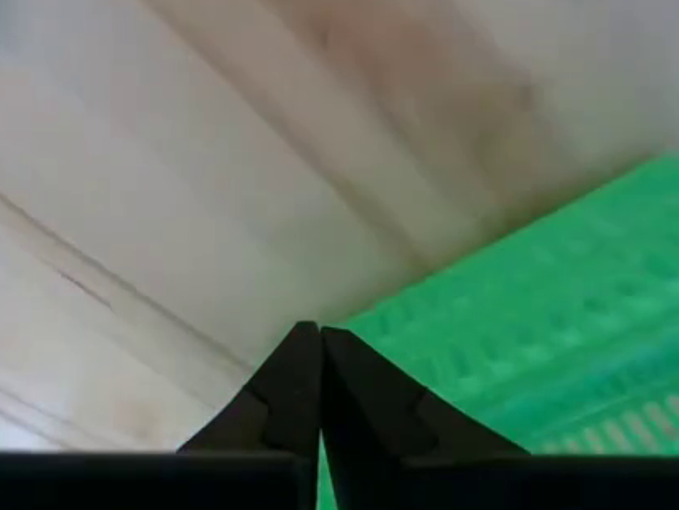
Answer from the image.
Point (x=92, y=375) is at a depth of 157mm.
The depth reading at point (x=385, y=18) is 116mm.
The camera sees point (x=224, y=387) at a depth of 168mm.
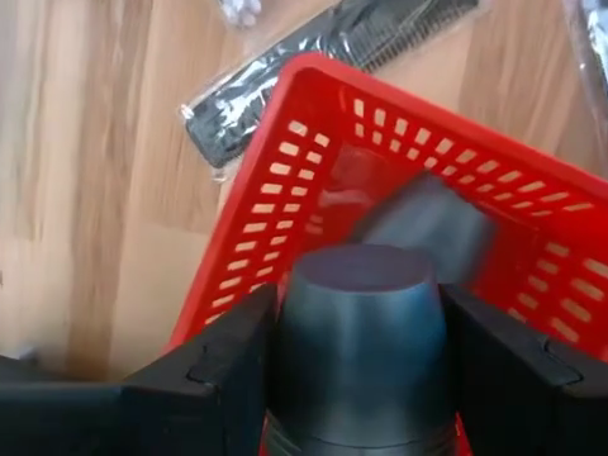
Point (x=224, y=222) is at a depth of 120mm.
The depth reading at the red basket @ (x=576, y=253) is 129mm.
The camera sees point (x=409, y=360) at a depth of 78mm.
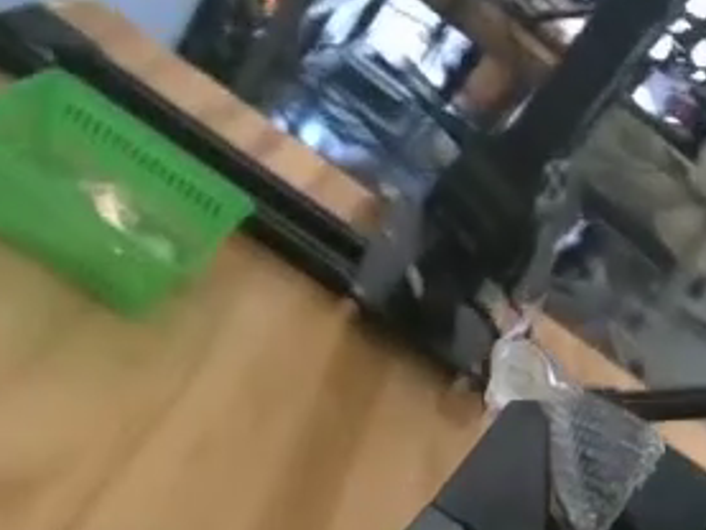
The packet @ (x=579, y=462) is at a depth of 84mm.
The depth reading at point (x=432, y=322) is 643mm.
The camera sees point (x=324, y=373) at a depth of 578mm.
